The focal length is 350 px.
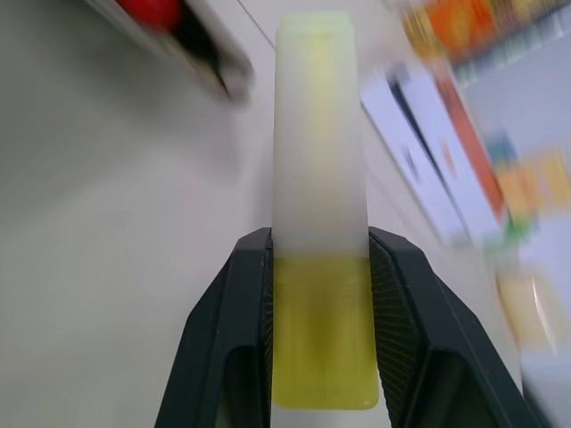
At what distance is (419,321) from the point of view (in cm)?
6.1

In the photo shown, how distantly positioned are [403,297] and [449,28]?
0.568 metres

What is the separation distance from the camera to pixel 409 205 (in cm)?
37.2

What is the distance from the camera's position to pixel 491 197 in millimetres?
375

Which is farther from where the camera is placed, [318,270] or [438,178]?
[438,178]

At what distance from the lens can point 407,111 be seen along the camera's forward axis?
0.349 m

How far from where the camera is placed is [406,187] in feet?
1.224

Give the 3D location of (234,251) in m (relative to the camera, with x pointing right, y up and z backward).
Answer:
(-0.011, -0.008, -0.078)

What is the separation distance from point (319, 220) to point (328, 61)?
0.049 m

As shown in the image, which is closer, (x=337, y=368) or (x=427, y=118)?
(x=337, y=368)

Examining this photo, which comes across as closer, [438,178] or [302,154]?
[302,154]

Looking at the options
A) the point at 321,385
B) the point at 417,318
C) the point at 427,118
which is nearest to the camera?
the point at 417,318

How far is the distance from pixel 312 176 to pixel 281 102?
0.024 metres

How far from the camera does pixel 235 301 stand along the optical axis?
65 mm

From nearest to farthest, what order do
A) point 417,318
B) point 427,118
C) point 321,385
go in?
1. point 417,318
2. point 321,385
3. point 427,118

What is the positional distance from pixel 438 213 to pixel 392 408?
0.337m

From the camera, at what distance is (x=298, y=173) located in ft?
0.308

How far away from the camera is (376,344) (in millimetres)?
81

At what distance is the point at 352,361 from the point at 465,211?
0.333 m

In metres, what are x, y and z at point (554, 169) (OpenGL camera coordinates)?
(0.312, 0.052, -0.404)

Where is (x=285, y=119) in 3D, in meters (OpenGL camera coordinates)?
(0.001, 0.027, -0.099)

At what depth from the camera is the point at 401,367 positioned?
0.064 meters

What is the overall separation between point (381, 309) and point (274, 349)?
0.027m
